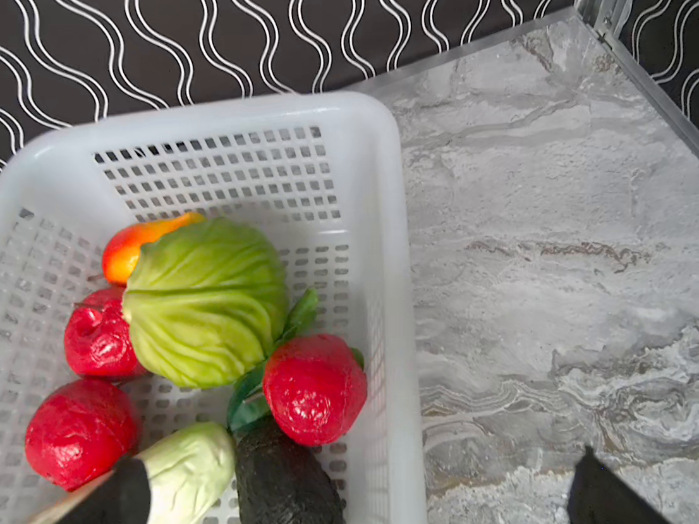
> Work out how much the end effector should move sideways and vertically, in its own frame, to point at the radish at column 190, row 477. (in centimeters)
left: 9.2 and down: 12.8
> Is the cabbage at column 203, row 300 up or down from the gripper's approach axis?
down
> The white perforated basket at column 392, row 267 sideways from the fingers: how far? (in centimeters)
right: 1.8
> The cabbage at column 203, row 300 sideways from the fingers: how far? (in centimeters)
left: 8.6
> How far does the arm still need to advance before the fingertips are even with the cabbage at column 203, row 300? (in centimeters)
13.8
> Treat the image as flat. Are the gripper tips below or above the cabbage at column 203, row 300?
below
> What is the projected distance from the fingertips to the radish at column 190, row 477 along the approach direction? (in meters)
0.094
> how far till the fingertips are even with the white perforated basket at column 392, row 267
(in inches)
4.7
